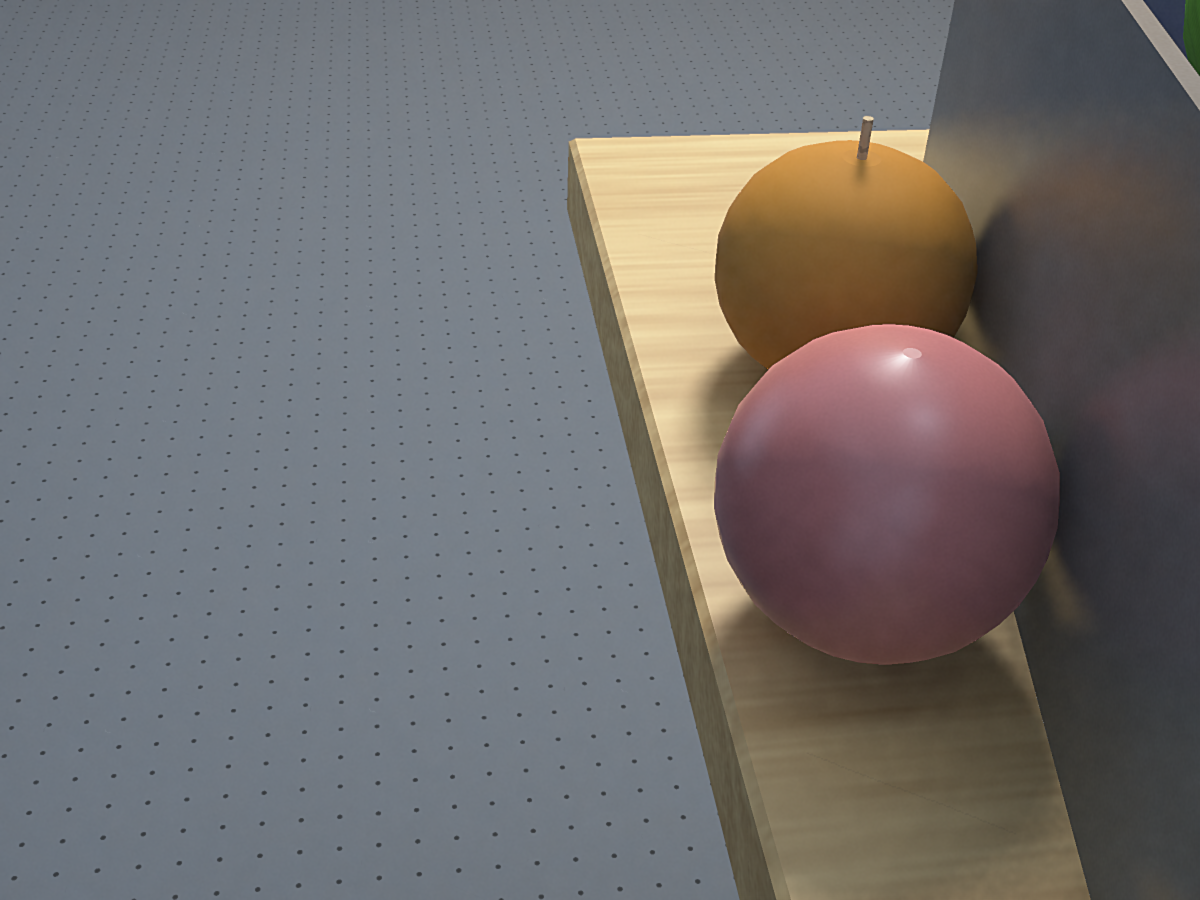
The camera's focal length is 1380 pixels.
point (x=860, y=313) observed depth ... 32 centimetres
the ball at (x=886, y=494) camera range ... 24 centimetres
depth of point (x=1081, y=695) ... 25 centimetres
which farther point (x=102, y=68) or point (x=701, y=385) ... point (x=102, y=68)
